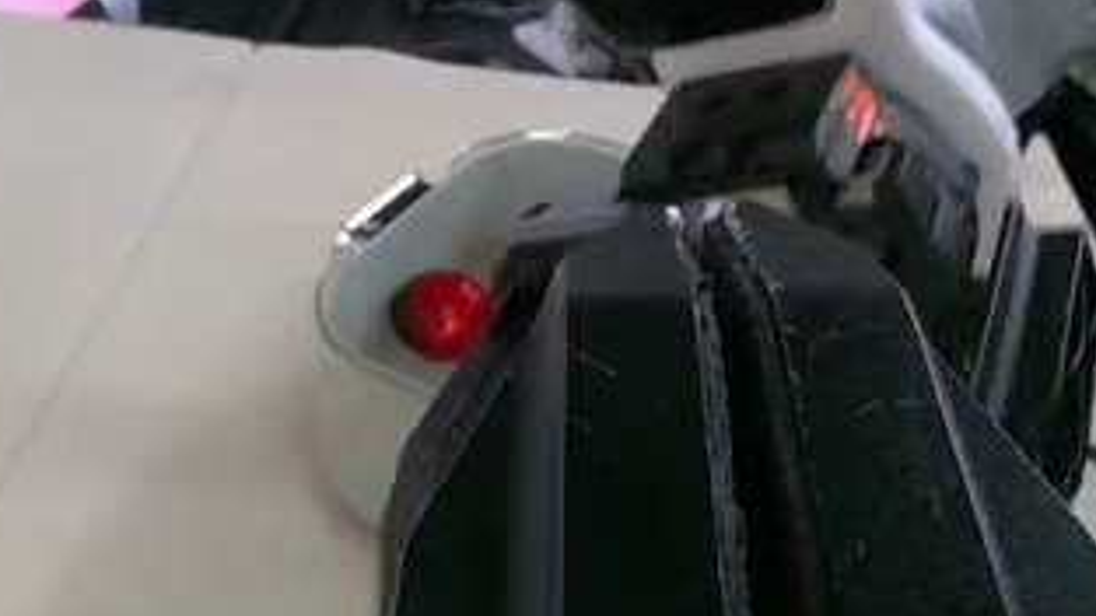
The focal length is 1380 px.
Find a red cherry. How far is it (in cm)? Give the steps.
Pixel: (442, 306)
Opposite edges: (409, 346), (474, 282)
Apparent span = √((474 − 409)² + (346 − 282)²) = 91 px
Actual span ≈ 2.8 cm
Depth = focal length × actual span ÷ apparent span = 1380 × 2.8 ÷ 91 = 42.5 cm
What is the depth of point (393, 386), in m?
0.358
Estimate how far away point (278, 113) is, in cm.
62.0
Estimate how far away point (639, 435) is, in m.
0.067
